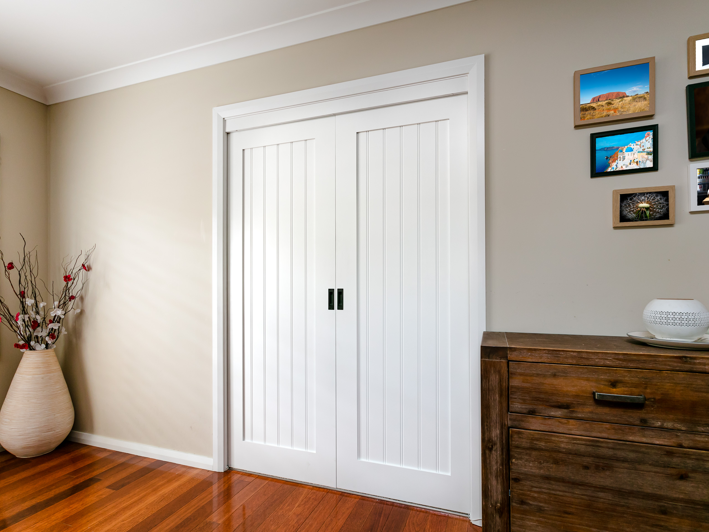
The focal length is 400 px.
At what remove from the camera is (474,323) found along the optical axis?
185 cm

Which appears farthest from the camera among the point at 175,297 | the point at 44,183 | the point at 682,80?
the point at 44,183

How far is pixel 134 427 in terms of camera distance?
8.65 feet

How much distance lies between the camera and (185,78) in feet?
8.28

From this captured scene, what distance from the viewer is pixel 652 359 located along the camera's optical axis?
1.27m

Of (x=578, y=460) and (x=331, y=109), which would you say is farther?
(x=331, y=109)

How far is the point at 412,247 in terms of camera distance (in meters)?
2.01

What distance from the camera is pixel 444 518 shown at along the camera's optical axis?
1855mm

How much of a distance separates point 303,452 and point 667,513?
1.60 meters

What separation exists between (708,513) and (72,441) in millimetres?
3509

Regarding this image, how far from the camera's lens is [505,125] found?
1837 mm

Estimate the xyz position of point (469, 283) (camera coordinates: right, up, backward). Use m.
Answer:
(0.54, -0.08, -1.87)

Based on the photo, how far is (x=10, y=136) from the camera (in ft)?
9.13

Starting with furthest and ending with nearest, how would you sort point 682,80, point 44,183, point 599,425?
point 44,183, point 682,80, point 599,425

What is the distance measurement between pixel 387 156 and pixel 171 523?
6.63 feet

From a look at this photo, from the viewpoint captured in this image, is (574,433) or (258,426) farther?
(258,426)

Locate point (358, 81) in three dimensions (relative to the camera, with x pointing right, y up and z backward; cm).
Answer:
(2, 95, -208)

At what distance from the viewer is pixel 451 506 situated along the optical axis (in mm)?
1894

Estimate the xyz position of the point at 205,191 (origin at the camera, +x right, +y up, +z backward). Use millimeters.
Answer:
(-908, 451, -2444)

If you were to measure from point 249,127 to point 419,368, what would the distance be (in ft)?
5.44

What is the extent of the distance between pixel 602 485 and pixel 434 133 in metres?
1.57

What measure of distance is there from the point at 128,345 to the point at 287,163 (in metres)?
1.63

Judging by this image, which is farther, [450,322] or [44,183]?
[44,183]
